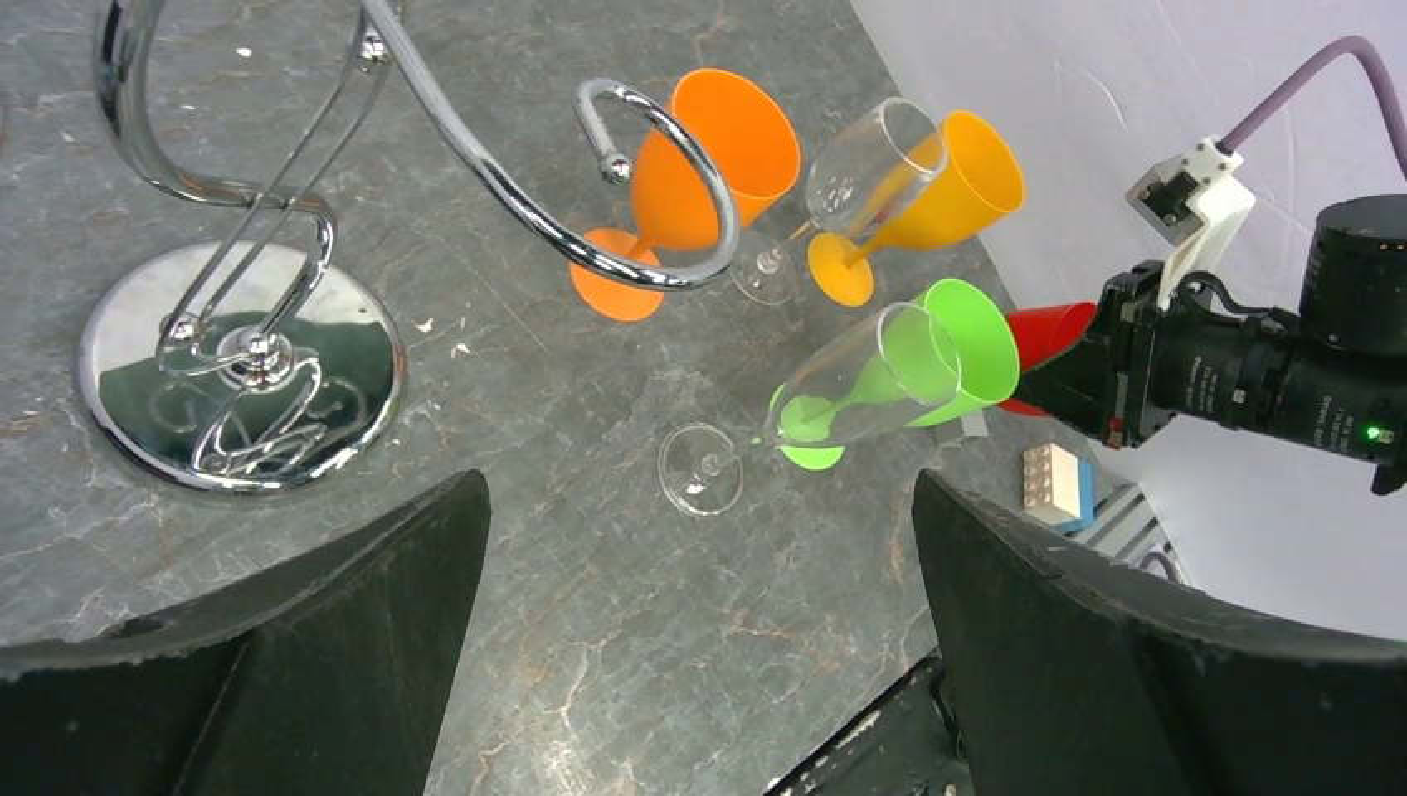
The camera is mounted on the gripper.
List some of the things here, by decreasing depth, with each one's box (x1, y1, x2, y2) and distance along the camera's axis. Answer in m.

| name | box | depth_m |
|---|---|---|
| yellow plastic goblet | [808, 111, 1025, 307] | 0.559 |
| clear wine glass | [728, 98, 946, 305] | 0.453 |
| chrome metal rack | [76, 0, 740, 494] | 0.352 |

